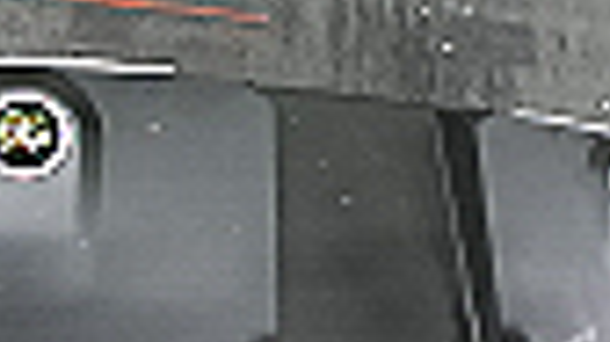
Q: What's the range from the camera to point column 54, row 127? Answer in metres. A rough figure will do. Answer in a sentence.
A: The distance from the camera to point column 54, row 127 comes out to 0.43 m.
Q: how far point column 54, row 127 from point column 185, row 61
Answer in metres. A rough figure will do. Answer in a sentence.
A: Going straight from point column 54, row 127 to point column 185, row 61 covers 0.33 m.
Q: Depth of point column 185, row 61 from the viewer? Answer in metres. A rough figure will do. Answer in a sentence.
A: Relative to the camera, point column 185, row 61 sits at a depth of 0.75 m.
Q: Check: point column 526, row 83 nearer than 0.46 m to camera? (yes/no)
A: No.
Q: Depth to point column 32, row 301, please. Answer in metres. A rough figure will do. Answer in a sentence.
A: The depth of point column 32, row 301 is 0.41 m.
